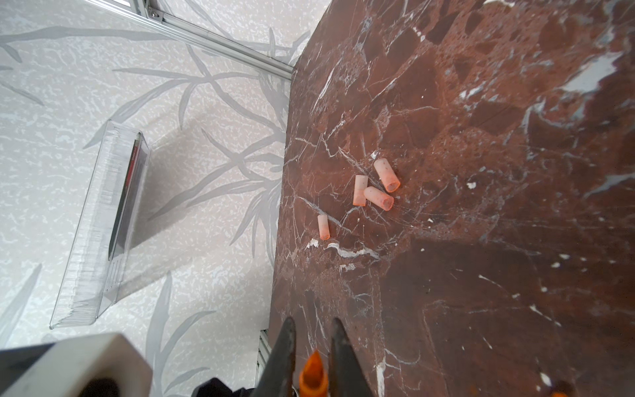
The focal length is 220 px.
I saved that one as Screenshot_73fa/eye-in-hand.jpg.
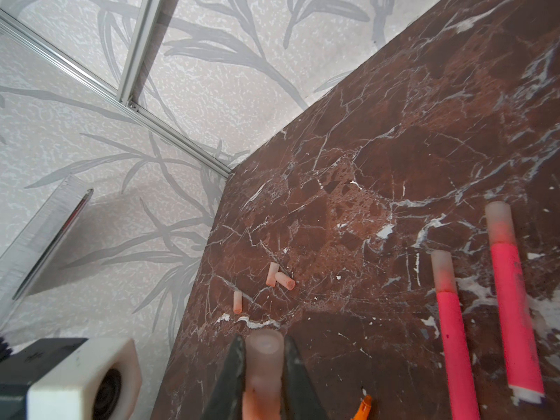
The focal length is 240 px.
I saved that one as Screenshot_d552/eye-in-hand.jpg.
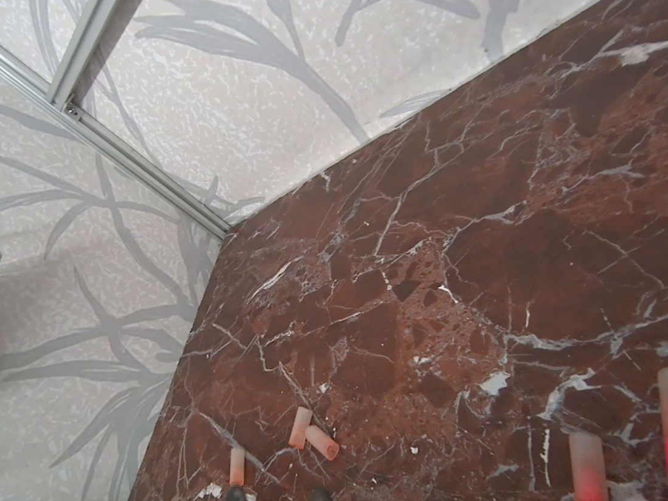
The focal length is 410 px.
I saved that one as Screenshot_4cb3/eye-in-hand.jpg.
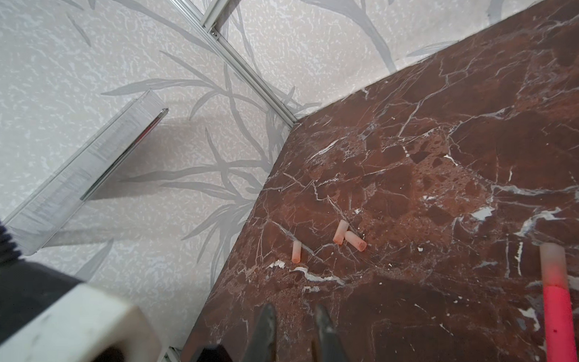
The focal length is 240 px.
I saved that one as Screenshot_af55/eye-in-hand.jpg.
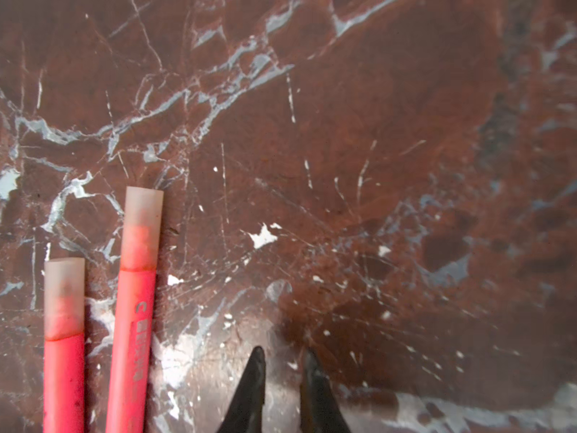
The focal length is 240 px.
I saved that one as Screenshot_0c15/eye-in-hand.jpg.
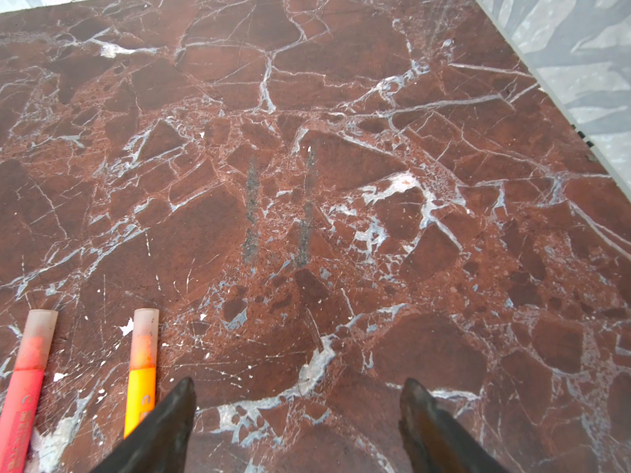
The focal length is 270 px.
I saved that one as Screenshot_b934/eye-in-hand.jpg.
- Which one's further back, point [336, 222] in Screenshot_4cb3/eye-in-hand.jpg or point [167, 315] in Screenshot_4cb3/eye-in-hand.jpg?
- Point [167, 315] in Screenshot_4cb3/eye-in-hand.jpg.
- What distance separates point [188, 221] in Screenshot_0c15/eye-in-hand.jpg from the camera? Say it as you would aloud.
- Twelve centimetres.
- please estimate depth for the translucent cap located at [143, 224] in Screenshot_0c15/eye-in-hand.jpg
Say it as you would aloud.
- Eleven centimetres.
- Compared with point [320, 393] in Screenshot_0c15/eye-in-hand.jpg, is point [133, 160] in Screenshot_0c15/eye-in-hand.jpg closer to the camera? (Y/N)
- N.
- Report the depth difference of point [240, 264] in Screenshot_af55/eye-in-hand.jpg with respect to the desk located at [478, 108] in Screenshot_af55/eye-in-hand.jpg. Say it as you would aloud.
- Twenty-two centimetres.
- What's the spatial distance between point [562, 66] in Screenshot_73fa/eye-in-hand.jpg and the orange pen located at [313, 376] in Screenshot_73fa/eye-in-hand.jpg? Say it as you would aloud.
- Twenty-one centimetres.
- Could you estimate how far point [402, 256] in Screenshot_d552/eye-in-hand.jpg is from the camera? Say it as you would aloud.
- Twenty-seven centimetres.
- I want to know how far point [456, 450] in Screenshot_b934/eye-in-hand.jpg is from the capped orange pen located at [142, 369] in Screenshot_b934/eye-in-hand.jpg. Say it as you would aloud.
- Seventeen centimetres.
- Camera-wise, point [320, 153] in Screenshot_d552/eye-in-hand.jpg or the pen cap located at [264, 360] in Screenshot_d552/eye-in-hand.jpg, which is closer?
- The pen cap located at [264, 360] in Screenshot_d552/eye-in-hand.jpg.
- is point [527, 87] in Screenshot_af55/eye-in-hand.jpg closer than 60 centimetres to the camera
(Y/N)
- Y.
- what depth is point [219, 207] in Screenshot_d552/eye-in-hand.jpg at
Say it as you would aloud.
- Seventy-eight centimetres.
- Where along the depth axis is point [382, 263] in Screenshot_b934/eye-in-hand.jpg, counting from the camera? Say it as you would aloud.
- Twenty-one centimetres.
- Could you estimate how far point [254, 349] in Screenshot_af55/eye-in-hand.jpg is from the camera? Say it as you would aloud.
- Seven centimetres.
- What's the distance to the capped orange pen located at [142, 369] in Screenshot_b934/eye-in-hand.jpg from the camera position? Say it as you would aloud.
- Sixteen centimetres.
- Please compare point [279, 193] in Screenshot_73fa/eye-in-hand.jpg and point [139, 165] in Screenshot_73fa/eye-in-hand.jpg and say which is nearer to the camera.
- Point [139, 165] in Screenshot_73fa/eye-in-hand.jpg.
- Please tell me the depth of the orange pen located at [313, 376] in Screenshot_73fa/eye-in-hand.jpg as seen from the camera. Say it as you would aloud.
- Six centimetres.
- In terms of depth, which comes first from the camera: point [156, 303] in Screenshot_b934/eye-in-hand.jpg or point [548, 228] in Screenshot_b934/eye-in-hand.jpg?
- Point [156, 303] in Screenshot_b934/eye-in-hand.jpg.
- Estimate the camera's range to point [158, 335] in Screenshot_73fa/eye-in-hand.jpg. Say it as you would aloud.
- Fifty-three centimetres.
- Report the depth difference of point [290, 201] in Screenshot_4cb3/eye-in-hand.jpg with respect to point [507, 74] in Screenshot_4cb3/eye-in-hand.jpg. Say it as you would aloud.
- Twenty-two centimetres.
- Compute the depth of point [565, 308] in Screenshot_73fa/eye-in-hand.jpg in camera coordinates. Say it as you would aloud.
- Twelve centimetres.
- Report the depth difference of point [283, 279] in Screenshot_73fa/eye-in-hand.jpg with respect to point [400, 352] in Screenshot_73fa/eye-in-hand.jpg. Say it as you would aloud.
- Thirty centimetres.
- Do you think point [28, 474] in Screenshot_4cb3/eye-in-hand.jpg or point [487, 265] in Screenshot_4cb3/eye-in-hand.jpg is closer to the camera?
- Point [487, 265] in Screenshot_4cb3/eye-in-hand.jpg.
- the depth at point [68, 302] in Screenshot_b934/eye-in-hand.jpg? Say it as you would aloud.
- Eighteen centimetres.
